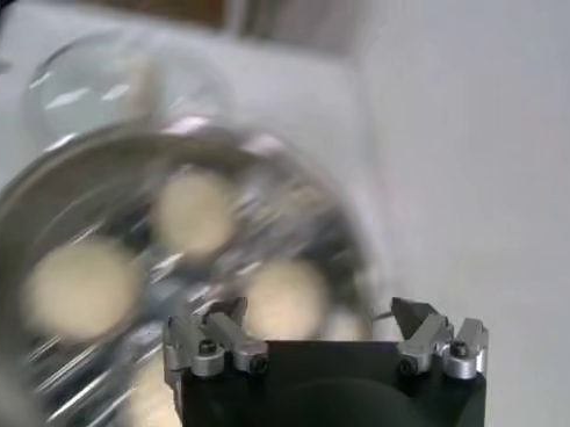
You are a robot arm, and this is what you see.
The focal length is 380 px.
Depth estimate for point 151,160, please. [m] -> around 0.369 meters
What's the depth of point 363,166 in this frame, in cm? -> around 66.5 centimeters
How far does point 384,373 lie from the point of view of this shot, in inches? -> around 5.7 inches
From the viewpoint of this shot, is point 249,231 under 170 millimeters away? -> no
